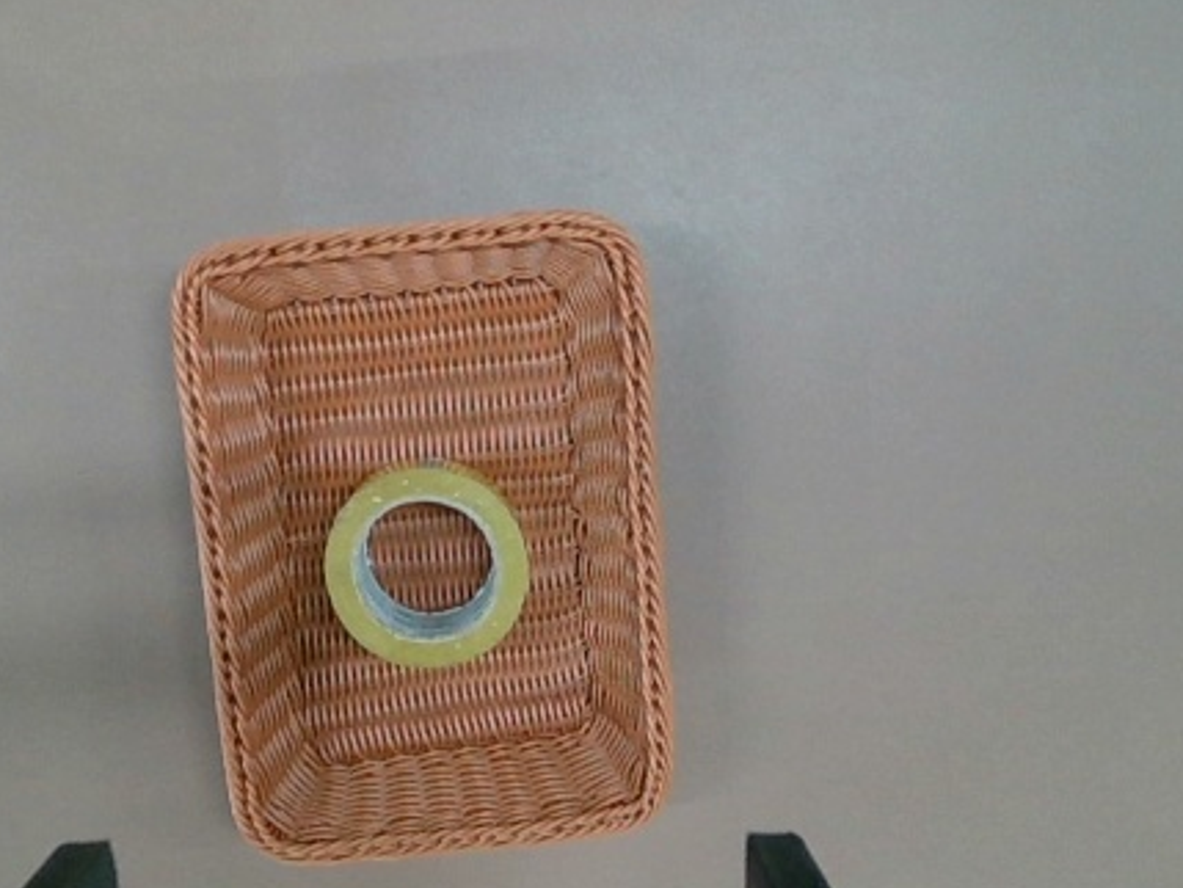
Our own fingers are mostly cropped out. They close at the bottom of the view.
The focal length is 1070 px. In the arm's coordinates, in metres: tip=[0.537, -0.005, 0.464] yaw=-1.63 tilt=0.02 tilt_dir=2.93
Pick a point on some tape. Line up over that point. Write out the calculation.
Tape: pixel (406, 635)
Spot straight below the gripper: (477, 472)
Error right in the picture: about -0.040 m
Error up in the picture: about -0.088 m
Picture right, in the arm's axes = (cos(yaw), sin(yaw)) = (cos(-1.63), sin(-1.63)) = (-0.059, -0.998)
Picture up, in the arm's axes = (-sin(yaw), cos(yaw)) = (0.998, -0.059)
Move = error right * picture right + error up * picture up = -0.040 * (-0.059, -0.998) + (-0.088) * (0.998, -0.059) = (-0.085, 0.045) m
New position = tip + move = (0.537, -0.005) + (-0.085, 0.045) = (0.452, 0.040) m
Length of the move = sqrt((-0.085)^2 + 0.045^2) = 0.096 m
Lined up already (within 0.02 m)? 0.096 >= 0.02, so no
